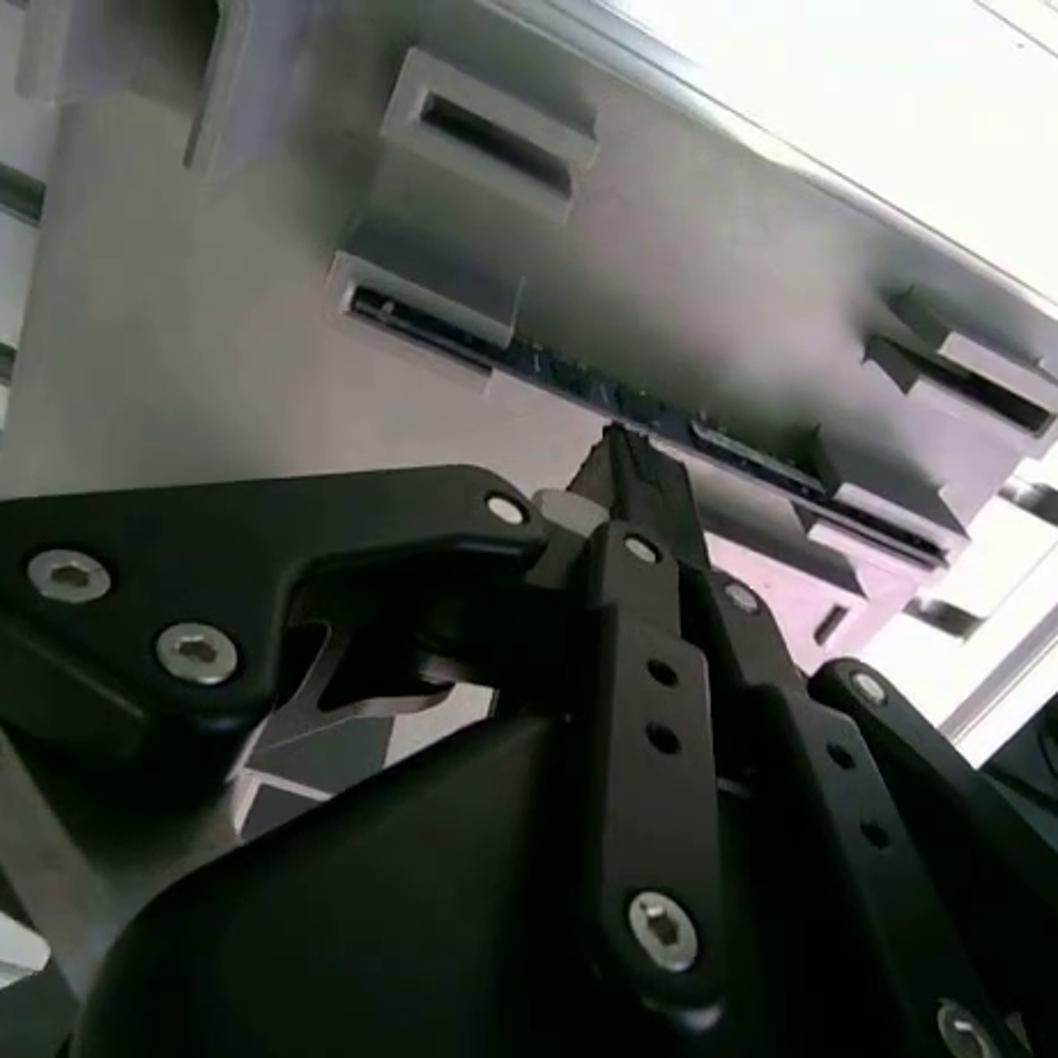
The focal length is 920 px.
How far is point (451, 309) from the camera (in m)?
0.169
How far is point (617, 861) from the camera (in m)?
0.070
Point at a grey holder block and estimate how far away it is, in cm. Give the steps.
Position in the image: (456, 120)
Edges: (395, 90), (576, 180)
Span in pixels = √((576 − 395)² + (180 − 90)²) = 202 px
Real span ≈ 3.5 cm
Depth = focal length × real span / span in pixels = 920 × 3.5 / 202 = 15.9 cm
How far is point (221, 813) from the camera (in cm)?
7.8
